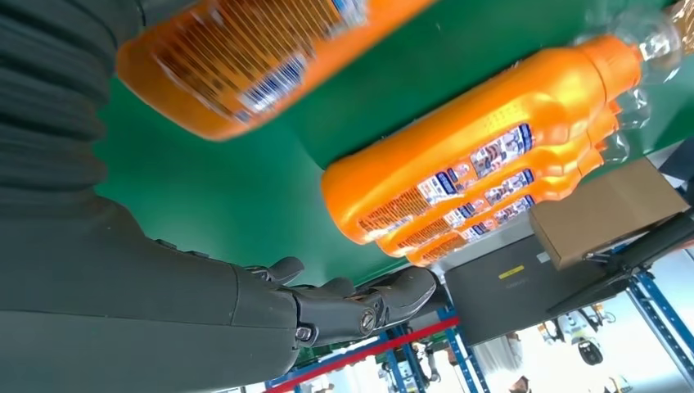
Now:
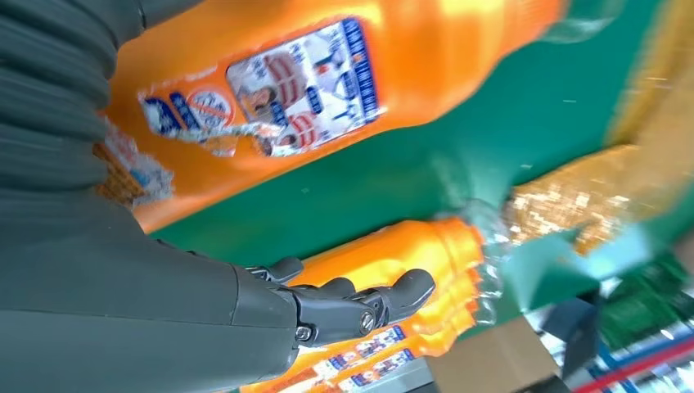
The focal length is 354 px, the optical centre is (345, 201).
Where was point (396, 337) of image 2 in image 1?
[525, 181]
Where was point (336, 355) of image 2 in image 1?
[465, 204]
